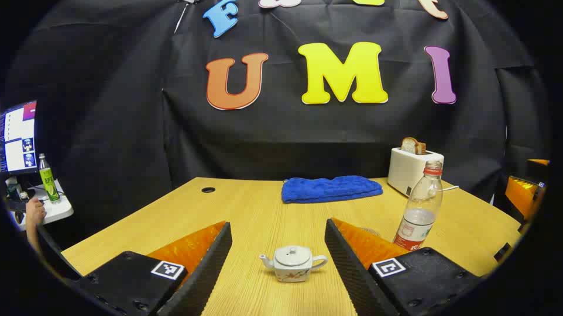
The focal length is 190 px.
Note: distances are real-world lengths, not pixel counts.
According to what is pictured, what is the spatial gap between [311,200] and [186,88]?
0.766 meters

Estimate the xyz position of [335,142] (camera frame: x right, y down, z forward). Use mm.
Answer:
(193, -63, 650)

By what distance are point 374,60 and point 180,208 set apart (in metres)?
0.880

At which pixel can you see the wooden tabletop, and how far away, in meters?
(258,214), 0.475 meters

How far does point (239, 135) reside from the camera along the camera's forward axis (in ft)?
2.371

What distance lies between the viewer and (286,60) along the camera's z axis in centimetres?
65.6

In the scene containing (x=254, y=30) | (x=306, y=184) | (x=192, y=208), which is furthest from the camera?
(x=254, y=30)

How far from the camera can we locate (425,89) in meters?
0.515

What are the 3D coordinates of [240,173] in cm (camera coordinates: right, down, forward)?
(-16.9, 7.3, 76.6)

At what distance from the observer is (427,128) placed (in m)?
0.554

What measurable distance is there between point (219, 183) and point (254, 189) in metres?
0.161

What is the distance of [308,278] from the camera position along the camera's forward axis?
0.778ft

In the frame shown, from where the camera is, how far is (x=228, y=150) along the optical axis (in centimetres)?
75.4

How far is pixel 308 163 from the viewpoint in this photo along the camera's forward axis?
0.696m

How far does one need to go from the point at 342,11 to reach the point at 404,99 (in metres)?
0.524

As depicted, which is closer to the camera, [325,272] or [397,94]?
[325,272]

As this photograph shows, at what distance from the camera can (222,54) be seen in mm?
721

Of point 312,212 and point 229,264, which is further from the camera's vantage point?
point 312,212
